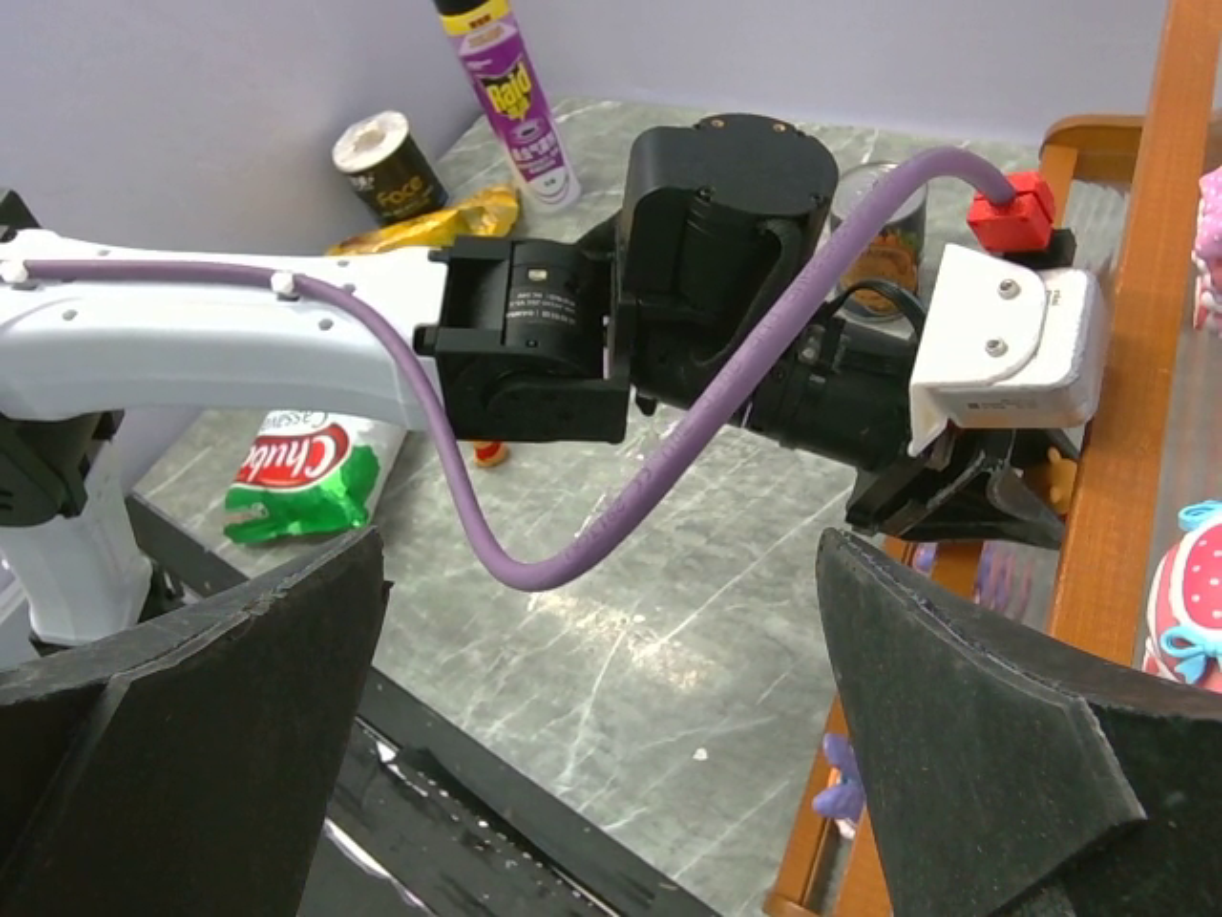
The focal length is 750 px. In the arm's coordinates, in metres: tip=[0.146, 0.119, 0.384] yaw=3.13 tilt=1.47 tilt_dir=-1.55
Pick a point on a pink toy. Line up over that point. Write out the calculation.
Pink toy: at (1186, 593)
Where the gripper would land: (799, 817)
Error right in the picture ≈ 0.114 m
Error up in the picture ≈ -0.004 m
Picture right, in the arm's axes = (cos(yaw), sin(yaw)) = (cos(3.13), sin(3.13)) = (-1.000, 0.012)
Picture up, in the arm's axes = (-sin(yaw), cos(yaw)) = (-0.012, -1.000)
Move = error right · picture right + error up · picture up = 0.114 · (-1.000, 0.012) + (-0.004) · (-0.012, -1.000) = (-0.114, 0.005) m
Goal = tip + move = (0.146, 0.119) + (-0.114, 0.005) = (0.032, 0.124) m
Length of the move = √((-0.114)² + 0.005²) = 0.114 m
Lined up to begin with (within 0.02 m)? 0.114 ≥ 0.02, so no
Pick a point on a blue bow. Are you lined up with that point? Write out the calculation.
Blue bow: at (1180, 640)
Where the gripper would land: (799, 817)
Error right in the picture ≈ 0.110 m
Error up in the picture ≈ -0.013 m (as if seen from straight overhead; perspective puts the point's pixel above the landing spot)
Picture right, in the arm's axes = (cos(yaw), sin(yaw)) = (cos(3.13), sin(3.13)) = (-1.000, 0.012)
Picture up, in the arm's axes = (-sin(yaw), cos(yaw)) = (-0.012, -1.000)
Move = error right · picture right + error up · picture up = 0.110 · (-1.000, 0.012) + (-0.013) · (-0.012, -1.000) = (-0.110, 0.014) m
Goal = tip + move = (0.146, 0.119) + (-0.110, 0.014) = (0.036, 0.133) m
Length of the move = √((-0.110)² + 0.014²) = 0.111 m
Lined up (within 0.02 m)? 0.111 ≥ 0.02, so no
